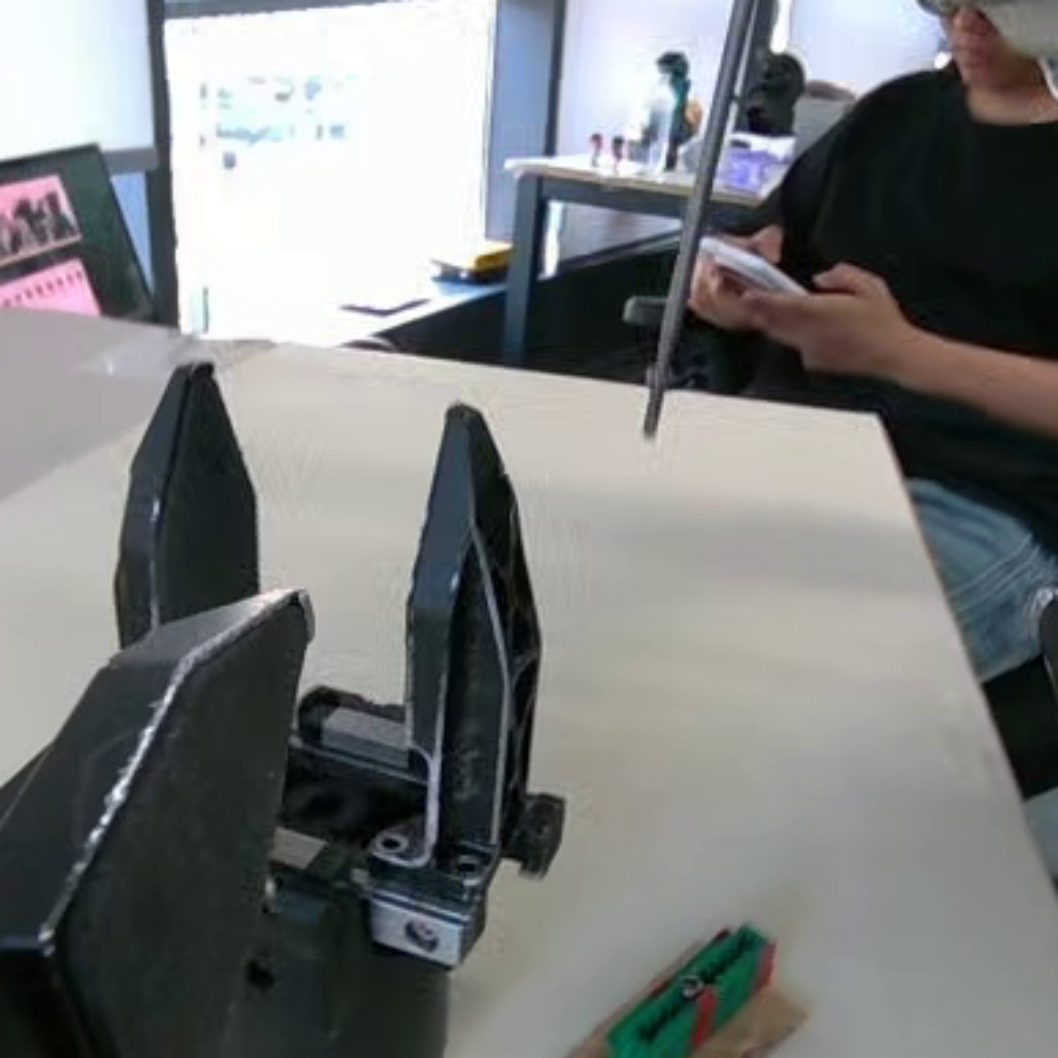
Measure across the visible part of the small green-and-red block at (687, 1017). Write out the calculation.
True span ≈ 1.5 cm
Endpoints: (658, 987), (706, 1036)
Apparent span = √((706 - 658)² + (1036 - 987)²) = 69 px
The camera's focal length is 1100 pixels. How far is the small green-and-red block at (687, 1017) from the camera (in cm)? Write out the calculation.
Depth = focal length × true span / apparent span = 1100 × 1.5 / 69 = 23.9 cm
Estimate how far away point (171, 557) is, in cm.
17.7
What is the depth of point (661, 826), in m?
0.29
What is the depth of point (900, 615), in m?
0.42
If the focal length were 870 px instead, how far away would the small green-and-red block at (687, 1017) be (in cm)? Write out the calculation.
Depth = focal length × true span / apparent span = 870 × 1.5 / 69 = 18.9 cm
